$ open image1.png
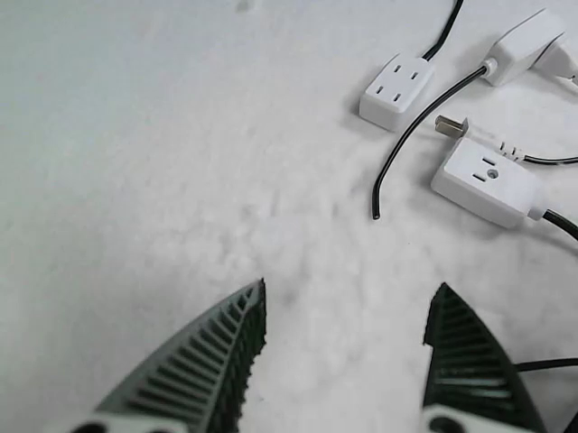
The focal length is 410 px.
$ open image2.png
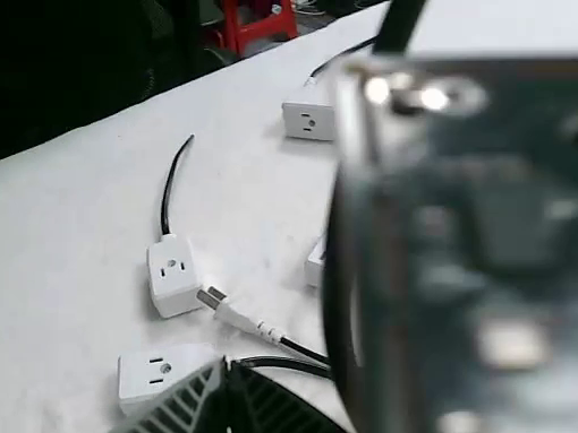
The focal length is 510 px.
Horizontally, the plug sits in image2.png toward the left.
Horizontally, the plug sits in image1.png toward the right.
